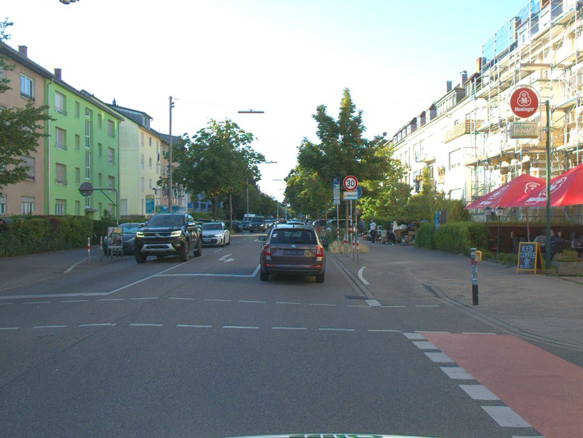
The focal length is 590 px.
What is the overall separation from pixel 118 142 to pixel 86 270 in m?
46.6

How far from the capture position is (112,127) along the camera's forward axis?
62.2 meters

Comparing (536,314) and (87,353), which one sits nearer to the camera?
(87,353)

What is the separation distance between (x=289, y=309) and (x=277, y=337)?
2669 mm

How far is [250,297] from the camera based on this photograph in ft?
40.5

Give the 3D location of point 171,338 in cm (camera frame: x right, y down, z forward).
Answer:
(-153, 146, 756)

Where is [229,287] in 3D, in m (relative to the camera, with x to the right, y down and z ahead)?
(-1.45, 1.53, 13.87)

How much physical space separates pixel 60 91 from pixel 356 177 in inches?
1186

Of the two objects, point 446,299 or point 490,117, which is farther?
point 490,117

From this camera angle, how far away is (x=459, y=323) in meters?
9.41

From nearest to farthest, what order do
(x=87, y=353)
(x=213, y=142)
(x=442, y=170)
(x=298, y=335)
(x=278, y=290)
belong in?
(x=87, y=353) → (x=298, y=335) → (x=278, y=290) → (x=442, y=170) → (x=213, y=142)

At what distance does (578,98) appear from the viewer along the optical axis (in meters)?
26.4

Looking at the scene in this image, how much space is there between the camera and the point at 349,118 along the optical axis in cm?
2913

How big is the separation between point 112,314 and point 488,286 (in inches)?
339

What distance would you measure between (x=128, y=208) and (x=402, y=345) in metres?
68.7

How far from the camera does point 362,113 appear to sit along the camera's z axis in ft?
91.4

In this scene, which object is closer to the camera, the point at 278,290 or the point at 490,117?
the point at 278,290

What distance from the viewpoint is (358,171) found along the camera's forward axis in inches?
1114

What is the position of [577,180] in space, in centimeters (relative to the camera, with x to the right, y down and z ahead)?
(862, -110, 1754)

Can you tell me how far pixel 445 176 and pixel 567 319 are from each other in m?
40.2

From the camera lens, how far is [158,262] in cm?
2187

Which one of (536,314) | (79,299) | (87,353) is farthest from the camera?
(79,299)

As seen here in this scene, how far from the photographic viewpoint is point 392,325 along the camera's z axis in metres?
9.17
